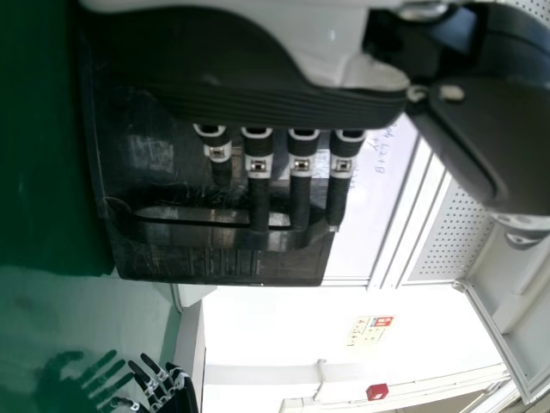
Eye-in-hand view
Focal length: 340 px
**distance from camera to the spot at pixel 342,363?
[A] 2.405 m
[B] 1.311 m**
B

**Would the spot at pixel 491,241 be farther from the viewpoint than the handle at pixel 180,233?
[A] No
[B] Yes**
B

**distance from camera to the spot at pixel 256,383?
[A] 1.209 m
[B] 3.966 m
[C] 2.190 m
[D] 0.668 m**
A

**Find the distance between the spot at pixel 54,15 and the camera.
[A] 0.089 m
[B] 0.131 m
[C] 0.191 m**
C

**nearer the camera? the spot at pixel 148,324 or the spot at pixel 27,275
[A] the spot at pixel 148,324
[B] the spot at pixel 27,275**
B

